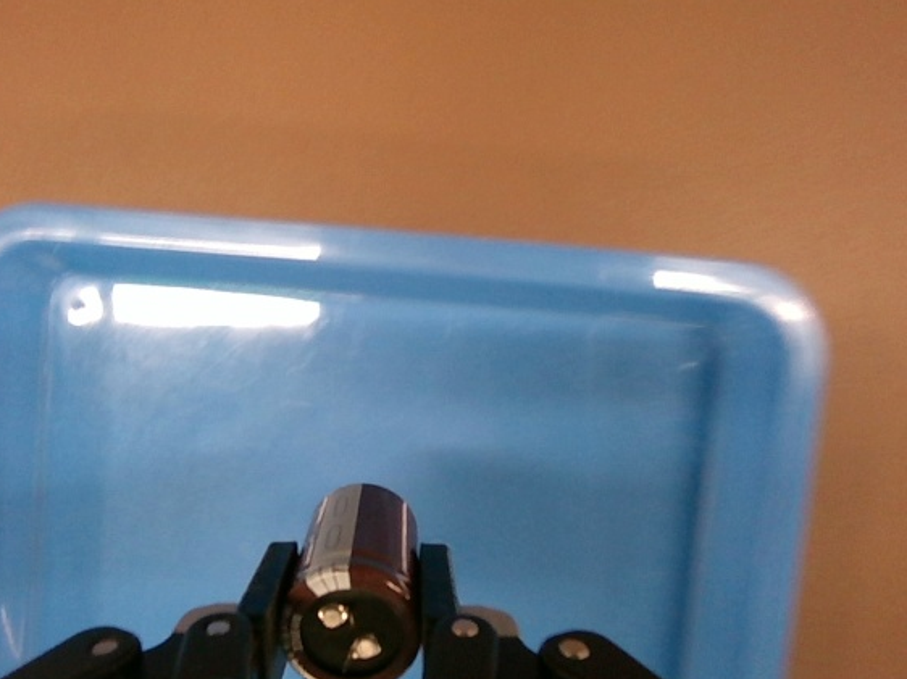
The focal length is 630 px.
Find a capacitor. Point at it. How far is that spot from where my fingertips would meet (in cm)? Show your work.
Where the fingertips would meet: pixel (356, 602), depth: about 16.4 cm
Capacitor: pixel (354, 586), depth: about 12.7 cm
Forward = object depth - fingertip depth = 12.7 - 16.4 = -3.7 cm
Right of the fingertips: about 0.2 cm
Down from the fingertips: about -1.8 cm
Total distance = sqrt(forward^2 + right^2 + down^2) = sqrt((-3.7)^2 + 0.2^2 + (-1.8)^2) = 4.1 cm
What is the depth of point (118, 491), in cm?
26.9
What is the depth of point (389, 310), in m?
0.265
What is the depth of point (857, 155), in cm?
26.3
